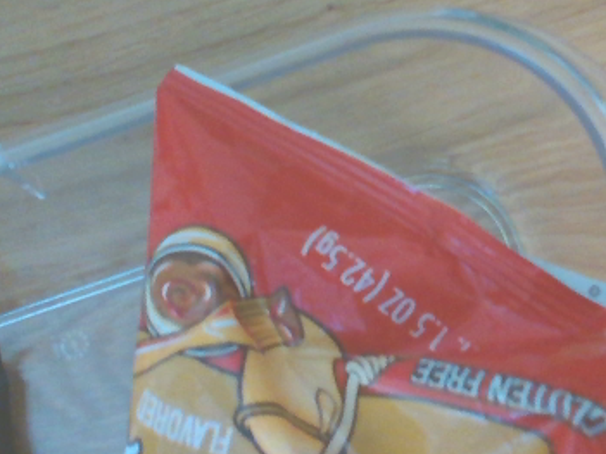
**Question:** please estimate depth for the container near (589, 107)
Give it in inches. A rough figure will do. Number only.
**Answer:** 10

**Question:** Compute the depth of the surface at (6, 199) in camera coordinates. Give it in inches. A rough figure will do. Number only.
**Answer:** 11

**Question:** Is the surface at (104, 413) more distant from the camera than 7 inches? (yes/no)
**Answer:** yes

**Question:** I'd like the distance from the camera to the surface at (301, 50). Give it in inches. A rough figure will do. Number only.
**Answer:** 10

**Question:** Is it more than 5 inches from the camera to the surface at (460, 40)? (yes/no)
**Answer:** yes

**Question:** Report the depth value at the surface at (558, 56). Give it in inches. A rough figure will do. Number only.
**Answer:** 10

